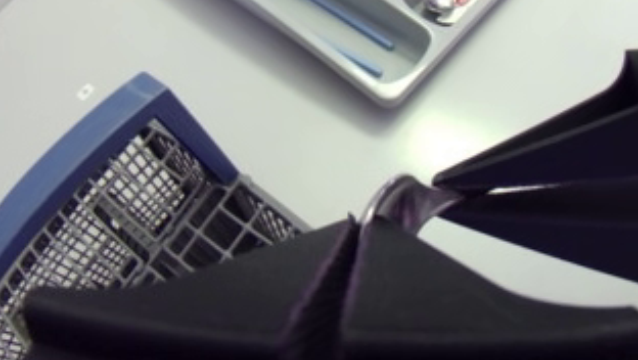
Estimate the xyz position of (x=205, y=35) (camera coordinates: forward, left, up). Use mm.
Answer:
(446, 118, 143)

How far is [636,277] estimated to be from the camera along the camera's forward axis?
0.357 ft

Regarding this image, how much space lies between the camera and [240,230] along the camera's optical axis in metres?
0.23

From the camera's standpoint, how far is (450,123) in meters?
0.38

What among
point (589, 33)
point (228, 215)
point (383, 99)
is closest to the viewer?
point (228, 215)

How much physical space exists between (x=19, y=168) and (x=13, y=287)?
0.735ft

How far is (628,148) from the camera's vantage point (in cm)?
10.1

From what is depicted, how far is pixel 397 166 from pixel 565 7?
0.902 ft

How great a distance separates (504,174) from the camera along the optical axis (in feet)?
0.40

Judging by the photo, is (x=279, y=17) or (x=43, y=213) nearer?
(x=43, y=213)

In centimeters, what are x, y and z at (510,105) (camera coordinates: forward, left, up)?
(38.2, -16.9, 6.4)

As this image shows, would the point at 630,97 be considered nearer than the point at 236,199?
Yes

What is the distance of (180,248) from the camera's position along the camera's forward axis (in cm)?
23.1

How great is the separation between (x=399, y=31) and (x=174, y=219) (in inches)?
10.94

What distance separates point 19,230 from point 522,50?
430 millimetres

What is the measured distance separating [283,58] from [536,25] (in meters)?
0.26

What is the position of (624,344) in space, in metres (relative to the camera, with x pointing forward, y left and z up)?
(0.036, -0.029, -0.017)

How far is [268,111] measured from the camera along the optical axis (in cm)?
40.1

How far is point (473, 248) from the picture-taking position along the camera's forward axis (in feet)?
1.10

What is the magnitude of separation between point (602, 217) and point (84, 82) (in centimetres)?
47.1

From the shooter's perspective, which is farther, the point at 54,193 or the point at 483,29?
the point at 483,29

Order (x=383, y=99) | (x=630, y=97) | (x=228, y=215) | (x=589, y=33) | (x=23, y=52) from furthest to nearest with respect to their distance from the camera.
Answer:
(x=23, y=52)
(x=589, y=33)
(x=383, y=99)
(x=228, y=215)
(x=630, y=97)

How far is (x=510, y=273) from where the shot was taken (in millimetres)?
323
